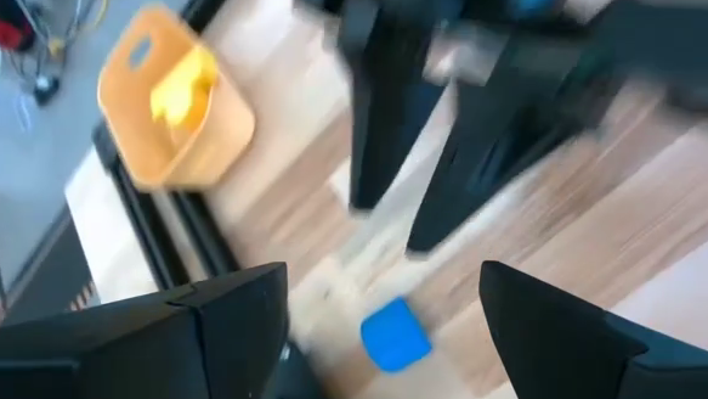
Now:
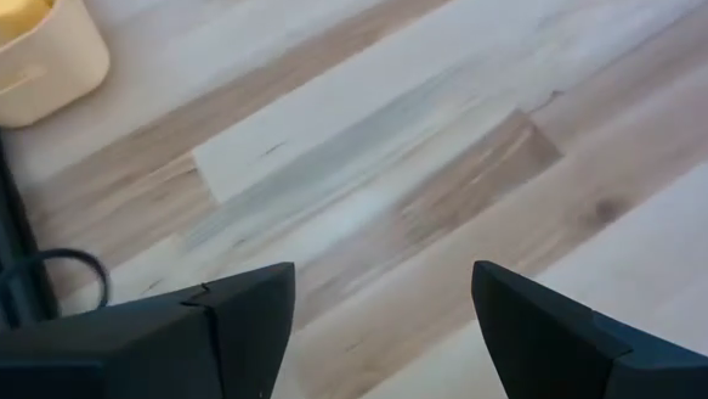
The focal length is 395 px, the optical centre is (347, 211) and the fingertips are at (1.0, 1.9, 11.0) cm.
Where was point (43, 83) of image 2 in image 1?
[219, 154]
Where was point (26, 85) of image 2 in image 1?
[209, 160]
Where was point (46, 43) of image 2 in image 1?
[212, 128]
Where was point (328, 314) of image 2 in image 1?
[468, 309]
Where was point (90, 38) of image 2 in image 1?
[237, 108]
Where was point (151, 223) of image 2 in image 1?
[314, 244]
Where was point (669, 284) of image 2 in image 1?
out of view
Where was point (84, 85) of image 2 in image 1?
[243, 144]
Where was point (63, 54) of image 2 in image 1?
[224, 129]
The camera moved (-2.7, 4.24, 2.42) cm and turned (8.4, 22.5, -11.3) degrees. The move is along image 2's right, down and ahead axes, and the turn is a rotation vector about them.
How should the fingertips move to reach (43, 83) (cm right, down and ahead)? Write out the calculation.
In image 1: (219, 154)
Lens distortion: small
Corrected for the turn = (219, 154) rotated by (-8.4, -22.5, 11.3) degrees = (28, 159)
Shift in y = 159 - 83 = 76 px
Pixels from centre = 159 - 211 = -52 px
Depth = (focal length · move down - pixels from centre · move ahead) / shift = (395 · 4.24 - (-52) · 2.42) / 76 = (1674.8 - (-125.84)) / 76 = 1800.64 / 76 = 23.7 cm
Right of the camera ≈ -18.6 cm
Down from the camera ≈ -7.8 cm
Offset = (right, down, depth) - fingertips = (-18.6, -7.8, 23.7) - (1.0, 1.9, 11.0) = (-19.6, -9.7, 12.7) cm
Between the fingers? no
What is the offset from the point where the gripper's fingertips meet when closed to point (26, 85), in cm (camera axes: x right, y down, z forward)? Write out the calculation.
In image 1: (209, 160)
Lens distortion: small
Corrected for the turn = (209, 160) rotated by (-8.4, -22.5, 11.3) degrees = (11, 163)
Shift in y = 163 - 85 = 78 px
Pixels from centre = 163 - 211 = -48 px
Depth = (focal length · move down - pixels from centre · move ahead) / shift = (395 · 4.24 - (-48) · 2.42) / 78 = (1674.8 - (-116.16)) / 78 = 1790.96 / 78 = 23.0 cm
Right of the camera ≈ -19.0 cm
Down from the camera ≈ -7.4 cm
Offset = (right, down, depth) - fingertips = (-19.0, -7.4, 23.0) - (1.0, 1.9, 11.0) = (-20.0, -9.3, 12.0) cm
Between the fingers? no
